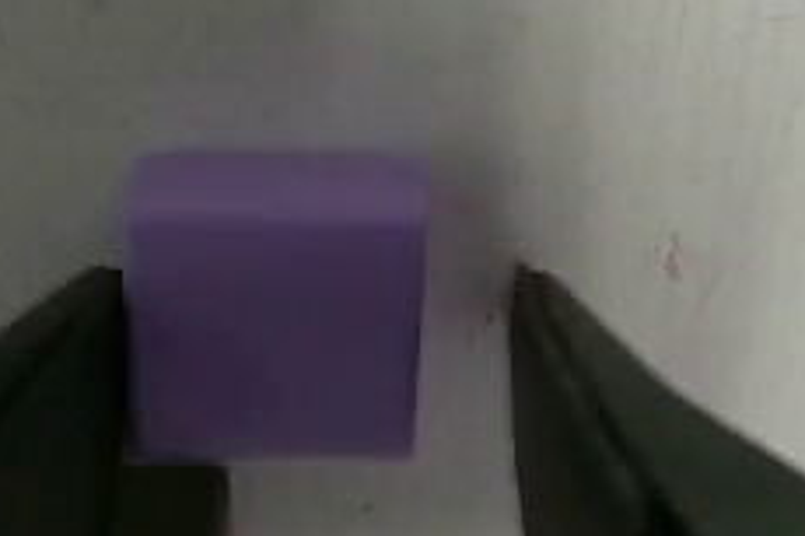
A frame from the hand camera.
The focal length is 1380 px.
The purple block at (271, 260) has a width of 28 mm.
